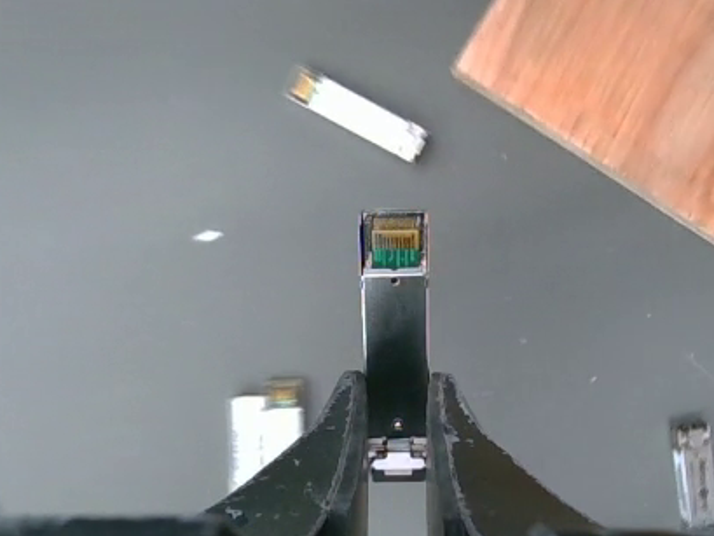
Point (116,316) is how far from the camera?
Close to 11.2 inches.
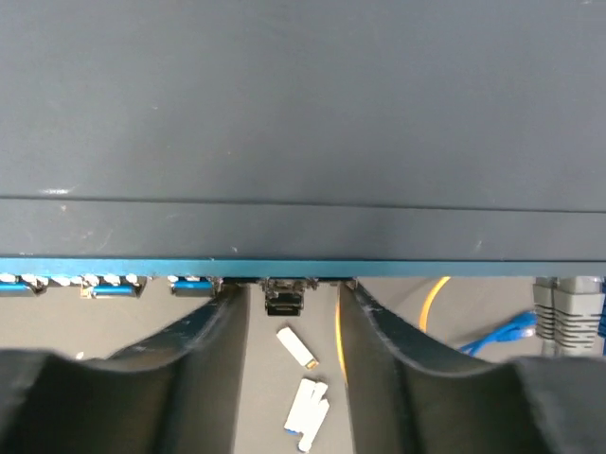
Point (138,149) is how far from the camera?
Close to 3.9 inches.
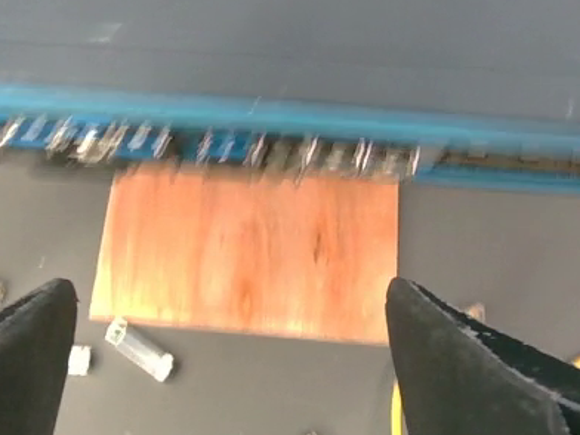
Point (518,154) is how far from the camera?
Close to 6.7 inches.
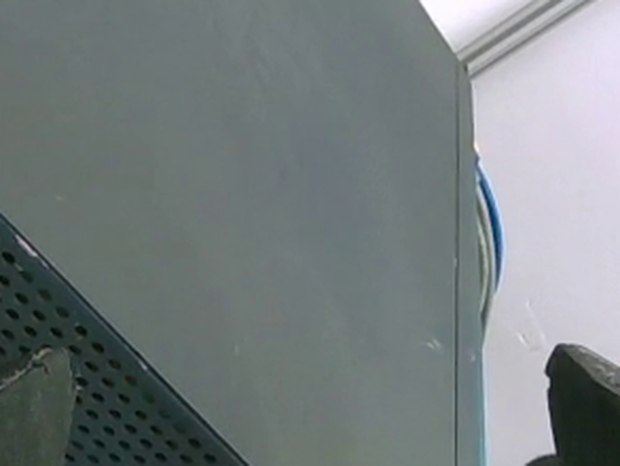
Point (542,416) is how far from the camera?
Close to 37.0 inches.
